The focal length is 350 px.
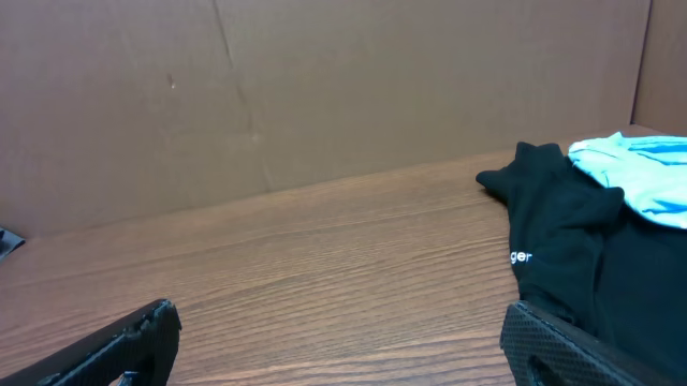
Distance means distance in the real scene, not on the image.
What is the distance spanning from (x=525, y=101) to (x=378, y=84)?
25.7 cm

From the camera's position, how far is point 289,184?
63.1cm

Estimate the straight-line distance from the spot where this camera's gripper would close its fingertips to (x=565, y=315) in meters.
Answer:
0.236

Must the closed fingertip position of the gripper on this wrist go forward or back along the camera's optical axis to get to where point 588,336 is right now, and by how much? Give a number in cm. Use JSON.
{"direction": "back", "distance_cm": 2.4}

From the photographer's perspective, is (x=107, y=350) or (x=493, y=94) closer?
(x=107, y=350)

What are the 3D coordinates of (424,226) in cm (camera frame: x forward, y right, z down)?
(45.2, 10.9, 4.6)

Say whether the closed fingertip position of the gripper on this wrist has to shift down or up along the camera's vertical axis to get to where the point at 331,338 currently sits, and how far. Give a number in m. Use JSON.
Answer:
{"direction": "down", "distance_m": 0.100}

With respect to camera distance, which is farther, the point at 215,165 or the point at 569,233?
the point at 215,165

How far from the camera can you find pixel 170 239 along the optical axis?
551mm

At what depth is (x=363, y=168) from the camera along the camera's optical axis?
62.8 centimetres

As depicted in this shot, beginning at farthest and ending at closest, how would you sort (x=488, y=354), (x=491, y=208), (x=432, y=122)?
(x=432, y=122)
(x=491, y=208)
(x=488, y=354)

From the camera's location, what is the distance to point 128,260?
516 mm

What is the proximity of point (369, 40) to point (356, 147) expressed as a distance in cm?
17.4

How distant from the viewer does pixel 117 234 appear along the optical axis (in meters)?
0.605

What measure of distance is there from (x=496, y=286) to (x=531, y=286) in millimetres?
59

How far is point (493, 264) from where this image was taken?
36.6cm

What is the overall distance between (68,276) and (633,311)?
674 millimetres

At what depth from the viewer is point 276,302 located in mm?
374

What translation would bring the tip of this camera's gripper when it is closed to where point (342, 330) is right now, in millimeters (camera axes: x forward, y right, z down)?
(228, 3, 95)

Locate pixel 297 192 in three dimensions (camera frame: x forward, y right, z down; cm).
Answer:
(62.3, -7.6, 0.2)

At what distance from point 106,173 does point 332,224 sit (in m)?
0.414

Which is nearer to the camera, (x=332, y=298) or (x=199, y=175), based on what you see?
(x=332, y=298)

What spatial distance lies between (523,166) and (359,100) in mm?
269

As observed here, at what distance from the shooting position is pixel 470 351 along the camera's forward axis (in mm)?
280

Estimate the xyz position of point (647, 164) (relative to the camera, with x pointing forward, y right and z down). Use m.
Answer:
(0.421, 0.376, -0.033)

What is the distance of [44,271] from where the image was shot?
0.529m

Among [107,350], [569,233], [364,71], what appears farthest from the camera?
[364,71]
